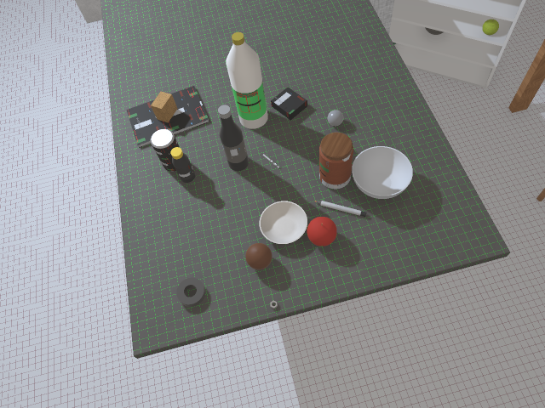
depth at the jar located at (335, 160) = 114 cm.
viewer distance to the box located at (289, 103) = 139 cm.
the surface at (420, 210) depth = 121 cm.
